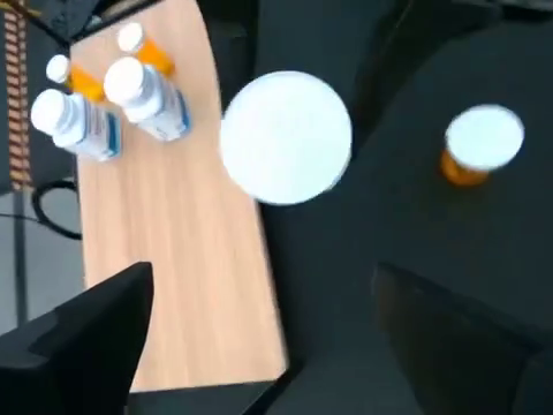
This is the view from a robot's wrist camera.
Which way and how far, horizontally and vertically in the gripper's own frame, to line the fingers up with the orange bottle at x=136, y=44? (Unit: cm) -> left: 9.8 centimeters; up: 8.2 centimeters
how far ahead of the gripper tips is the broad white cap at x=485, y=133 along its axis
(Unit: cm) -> ~15.8 centimeters
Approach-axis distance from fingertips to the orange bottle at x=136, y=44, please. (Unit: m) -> ~0.268 meters
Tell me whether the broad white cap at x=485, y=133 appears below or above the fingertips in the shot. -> above
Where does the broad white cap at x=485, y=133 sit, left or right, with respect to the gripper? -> right
